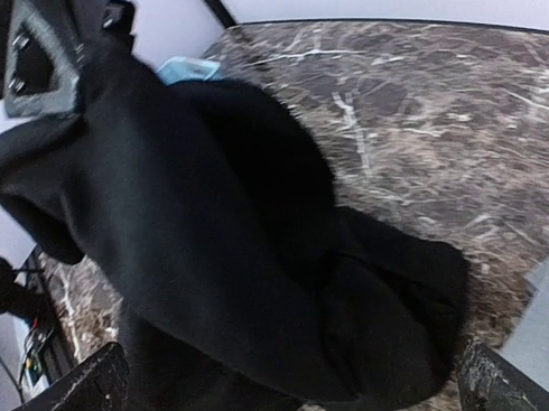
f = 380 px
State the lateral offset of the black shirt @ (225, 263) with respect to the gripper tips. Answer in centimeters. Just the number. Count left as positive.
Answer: +2.6
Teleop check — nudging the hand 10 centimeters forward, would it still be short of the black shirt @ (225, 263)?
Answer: No.
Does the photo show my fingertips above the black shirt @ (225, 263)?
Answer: No.
